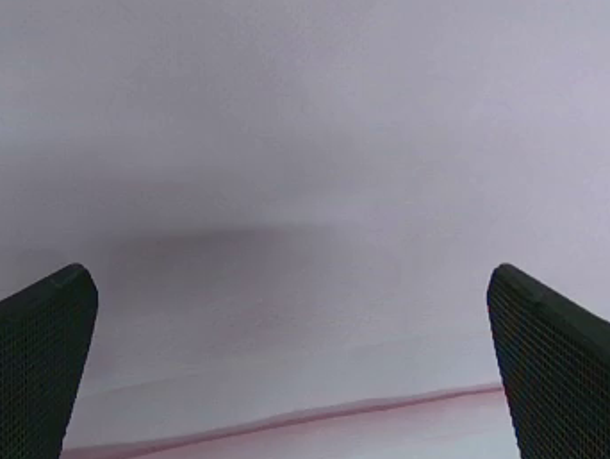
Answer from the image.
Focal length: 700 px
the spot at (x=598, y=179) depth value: 21.6 cm
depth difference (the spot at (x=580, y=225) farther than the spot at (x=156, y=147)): 5.0 cm
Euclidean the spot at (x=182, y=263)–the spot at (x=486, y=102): 9.4 cm
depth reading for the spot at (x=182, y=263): 18.1 cm
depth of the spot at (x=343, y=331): 20.2 cm
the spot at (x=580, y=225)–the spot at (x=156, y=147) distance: 13.4 cm
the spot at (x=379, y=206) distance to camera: 19.3 cm
